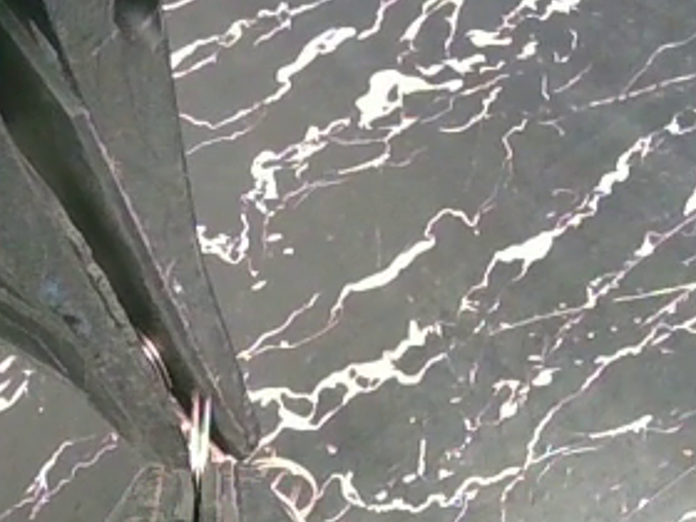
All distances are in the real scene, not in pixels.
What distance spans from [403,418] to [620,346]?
10.3 cm

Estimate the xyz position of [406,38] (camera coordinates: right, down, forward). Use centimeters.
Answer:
(3.1, -12.4, 57.2)

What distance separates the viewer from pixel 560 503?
42.8 cm

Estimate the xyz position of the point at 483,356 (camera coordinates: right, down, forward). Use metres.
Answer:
(0.062, 0.045, 0.467)

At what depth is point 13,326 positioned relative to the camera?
0.17 meters

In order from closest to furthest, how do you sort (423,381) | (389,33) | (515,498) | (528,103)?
(515,498), (423,381), (528,103), (389,33)

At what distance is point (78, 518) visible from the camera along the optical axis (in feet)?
1.48

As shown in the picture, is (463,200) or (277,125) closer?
(463,200)

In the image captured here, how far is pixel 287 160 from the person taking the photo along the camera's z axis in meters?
0.54

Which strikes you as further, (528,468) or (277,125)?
(277,125)

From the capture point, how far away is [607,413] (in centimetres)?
44.6

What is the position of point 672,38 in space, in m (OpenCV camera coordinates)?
(0.167, -0.114, 0.546)

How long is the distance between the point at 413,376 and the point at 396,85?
6.87 inches

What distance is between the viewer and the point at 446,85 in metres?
0.55

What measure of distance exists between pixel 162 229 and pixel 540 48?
0.44m

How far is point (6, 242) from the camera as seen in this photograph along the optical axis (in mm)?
133

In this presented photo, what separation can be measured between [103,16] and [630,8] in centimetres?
47.7

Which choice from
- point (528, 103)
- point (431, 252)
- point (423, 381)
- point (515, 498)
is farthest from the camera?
point (528, 103)

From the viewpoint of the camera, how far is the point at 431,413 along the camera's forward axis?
0.46 m

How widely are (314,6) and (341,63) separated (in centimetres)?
4.9

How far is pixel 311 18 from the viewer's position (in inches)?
23.20

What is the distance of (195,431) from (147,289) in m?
0.03

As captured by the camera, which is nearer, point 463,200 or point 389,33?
point 463,200
